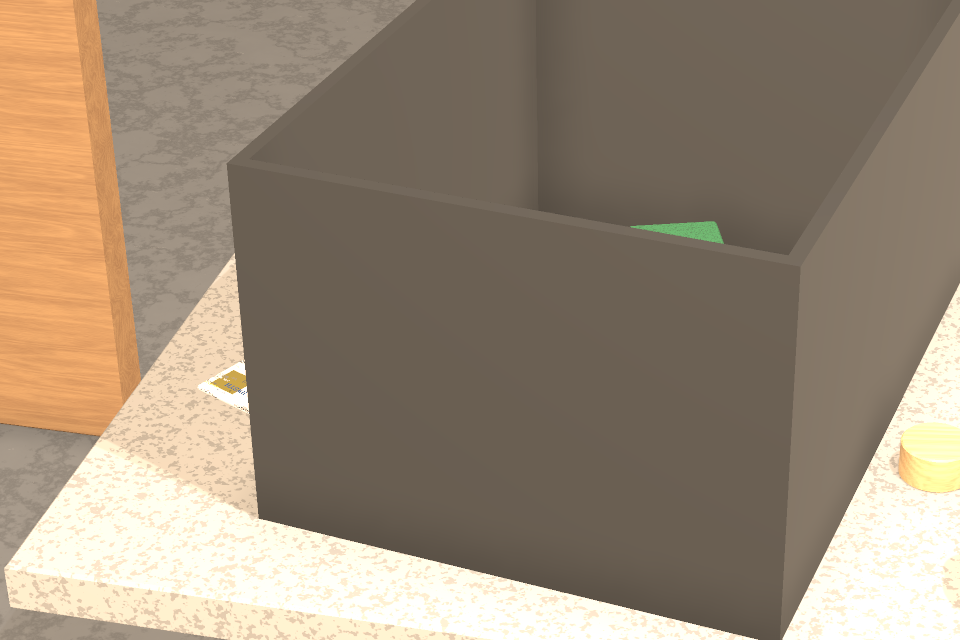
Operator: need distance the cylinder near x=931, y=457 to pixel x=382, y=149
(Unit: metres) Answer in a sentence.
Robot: The distance from the cylinder near x=931, y=457 to pixel x=382, y=149 is 0.36 m.
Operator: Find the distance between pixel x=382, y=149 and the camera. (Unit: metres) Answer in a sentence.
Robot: The estimated depth of pixel x=382, y=149 from the camera is 1.29 m.
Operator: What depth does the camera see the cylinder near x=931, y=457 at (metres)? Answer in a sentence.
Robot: The camera is separated from the cylinder near x=931, y=457 by 1.24 m.
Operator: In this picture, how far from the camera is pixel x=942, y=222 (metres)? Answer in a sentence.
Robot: Pixel x=942, y=222 appears at a camera distance of 1.35 m.
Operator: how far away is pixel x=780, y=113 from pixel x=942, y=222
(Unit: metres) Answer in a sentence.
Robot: The actual distance between pixel x=942, y=222 and pixel x=780, y=113 is close to 0.14 m.
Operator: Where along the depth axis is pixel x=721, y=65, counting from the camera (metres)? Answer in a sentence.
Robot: Measured from the camera, pixel x=721, y=65 is 1.44 m away.
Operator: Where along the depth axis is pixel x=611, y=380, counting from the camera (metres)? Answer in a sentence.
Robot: The z-distance from the camera to pixel x=611, y=380 is 1.10 m.
